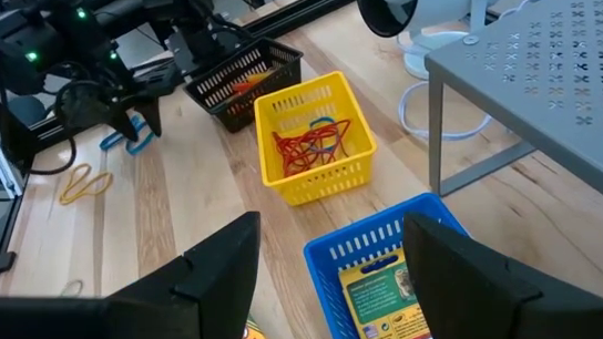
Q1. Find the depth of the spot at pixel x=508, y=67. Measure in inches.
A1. 8.5in

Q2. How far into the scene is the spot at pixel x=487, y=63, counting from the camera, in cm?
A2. 22.3cm

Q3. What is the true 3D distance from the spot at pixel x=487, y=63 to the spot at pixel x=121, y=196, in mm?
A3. 463mm

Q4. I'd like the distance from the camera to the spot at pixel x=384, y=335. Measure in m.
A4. 0.259m

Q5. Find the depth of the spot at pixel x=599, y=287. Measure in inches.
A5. 10.4in

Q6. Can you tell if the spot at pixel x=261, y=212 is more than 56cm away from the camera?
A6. No

